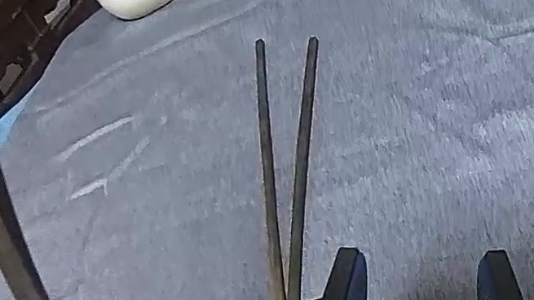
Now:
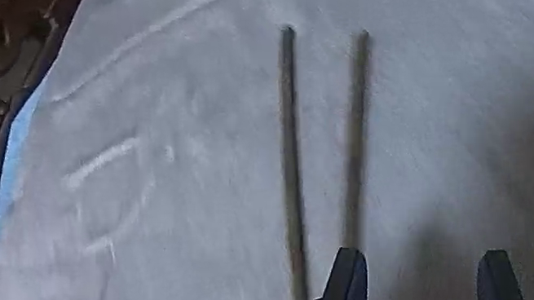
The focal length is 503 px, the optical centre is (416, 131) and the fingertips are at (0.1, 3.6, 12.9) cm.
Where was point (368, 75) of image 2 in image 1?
[317, 61]
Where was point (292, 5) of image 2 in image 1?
[263, 31]
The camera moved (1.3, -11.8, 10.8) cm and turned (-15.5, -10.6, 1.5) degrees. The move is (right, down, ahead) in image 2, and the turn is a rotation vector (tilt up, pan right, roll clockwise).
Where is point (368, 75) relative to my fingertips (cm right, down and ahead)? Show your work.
Same point in image 1: (317, 61)
Lens distortion: small
Corrected for the turn = (317, 61) rotated by (15.5, 10.6, -1.5) degrees = (404, -83)
Shift in y = -83 − 75 = -158 px
Pixels from centre = -83 − 131 = -214 px
Depth = (focal length × move down − pixels from centre × move ahead) / shift = (503 × (-11.8) − (-214) × 10.8) / (-158) = (-5935.4 − (-2311.2)) / (-158) = -3624.2 / (-158) = 22.9 cm
Right of the camera = (x − centre x) × depth / focal length = (368 − 416) × 22.9 / 503 = -2.2 cm
Down from the camera = (y − centre y) × depth / focal length = (75 − 131) × 22.9 / 503 = -2.5 cm
From the fingertips = (right, down, depth) − fingertips = (-2.2, -2.5, 22.9) − (0.1, 3.6, 12.9) = (-2.3, -6.1, 10.0) cm
Would the fingertips close on that exact spot? no
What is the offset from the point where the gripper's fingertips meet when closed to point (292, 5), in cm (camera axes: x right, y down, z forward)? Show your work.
Same point in image 1: (263, 31)
Lens distortion: small
Corrected for the turn = (263, 31) rotated by (15.5, 10.6, -1.5) degrees = (347, -112)
Shift in y = -112 − 5 = -117 px
Pixels from centre = -112 − 131 = -243 px
Depth = (focal length × move down − pixels from centre × move ahead) / shift = (503 × (-11.8) − (-243) × 10.8) / (-117) = (-5935.4 − (-2624.4)) / (-117) = -3311 / (-117) = 28.3 cm
Right of the camera ≈ -7.3 cm
Down from the camera ≈ -7.5 cm
From the fingertips = (right, down, depth) − fingertips = (-7.3, -7.5, 28.3) − (0.1, 3.6, 12.9) = (-7.4, -11.1, 15.4) cm
Would the fingertips close on that exact spot? no
